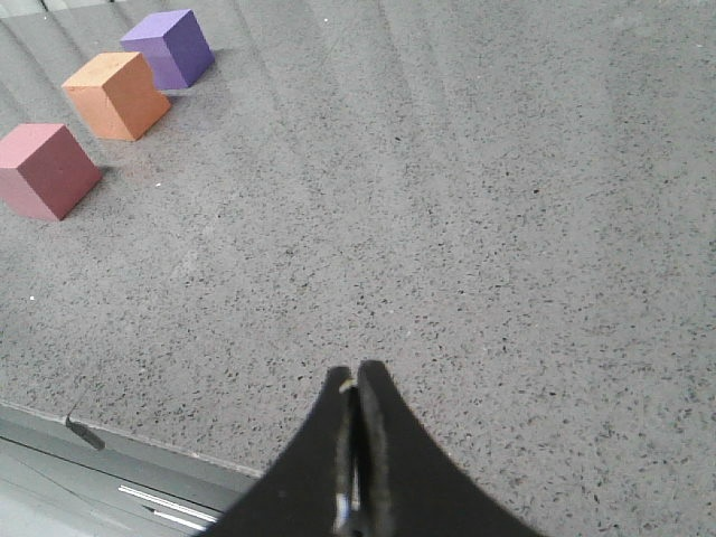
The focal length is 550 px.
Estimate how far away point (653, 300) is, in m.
0.283
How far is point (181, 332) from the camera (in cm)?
35.3
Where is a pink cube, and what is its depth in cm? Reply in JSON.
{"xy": [48, 173], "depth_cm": 46.6}
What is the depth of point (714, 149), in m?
0.343
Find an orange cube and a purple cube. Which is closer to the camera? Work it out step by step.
Orange cube: pixel (113, 92), depth ≈ 51.9 cm
Purple cube: pixel (170, 39), depth ≈ 57.2 cm
Depths: 51.9 < 57.2
Answer: orange cube
